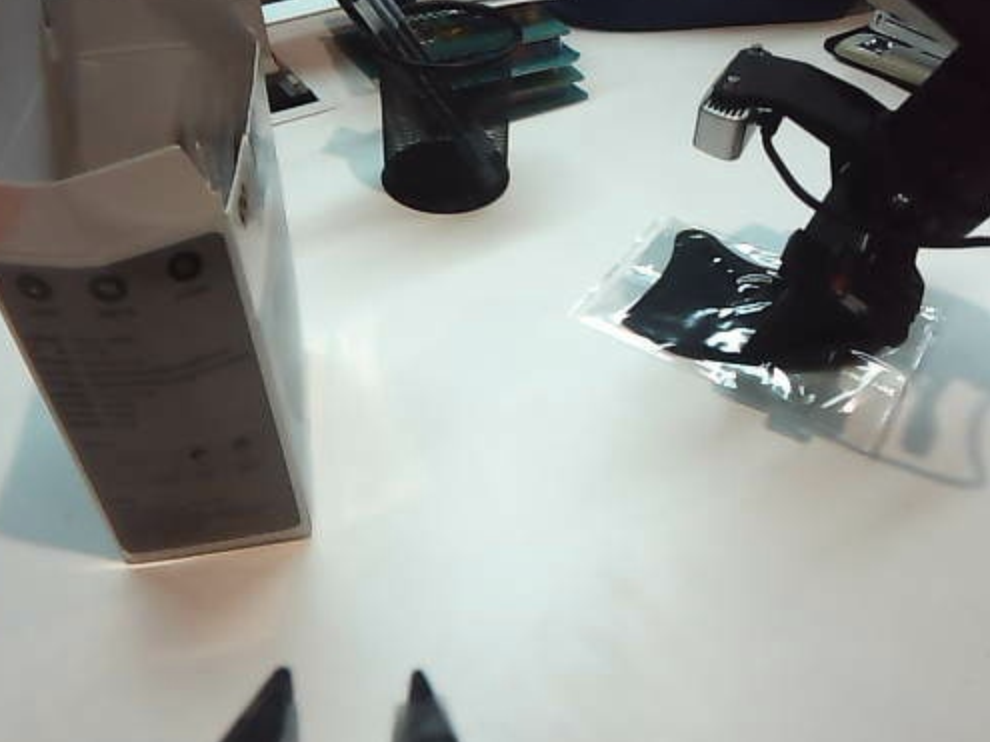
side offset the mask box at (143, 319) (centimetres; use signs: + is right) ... -8.7
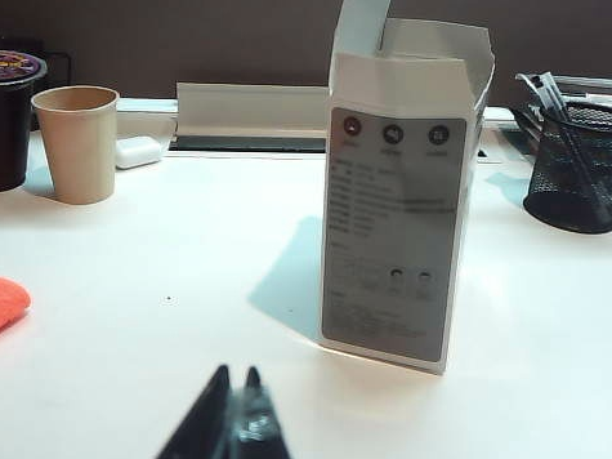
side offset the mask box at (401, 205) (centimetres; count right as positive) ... +6.6
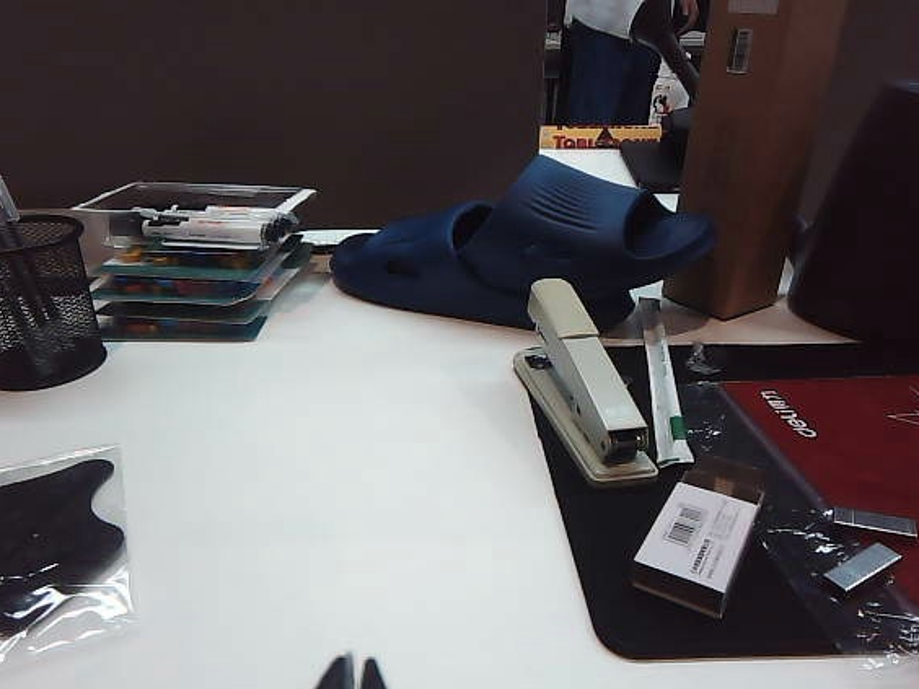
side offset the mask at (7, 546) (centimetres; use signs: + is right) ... -19.7
